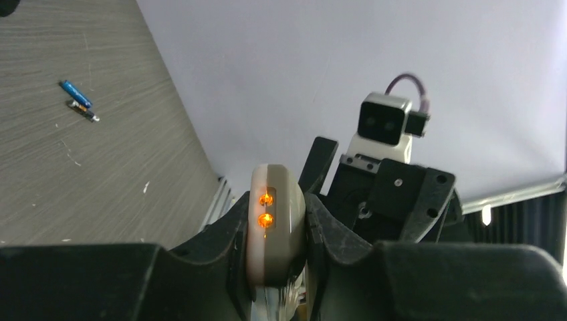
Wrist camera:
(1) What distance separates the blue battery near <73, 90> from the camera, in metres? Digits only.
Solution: 0.375
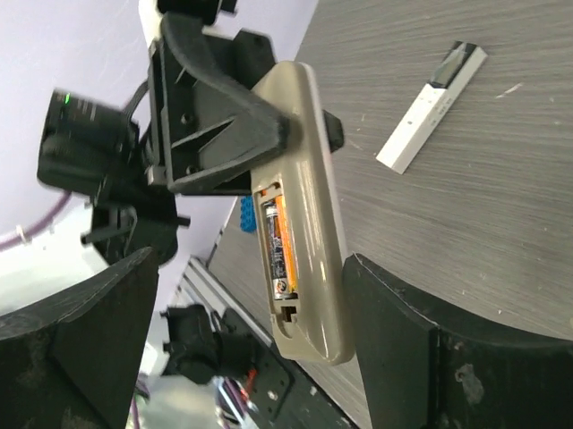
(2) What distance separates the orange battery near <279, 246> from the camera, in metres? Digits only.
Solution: 0.169
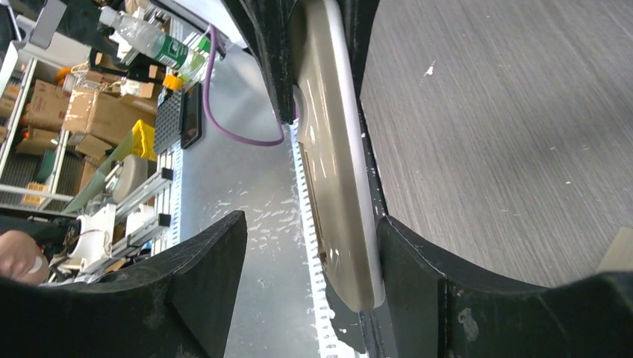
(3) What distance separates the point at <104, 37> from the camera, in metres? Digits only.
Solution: 1.250
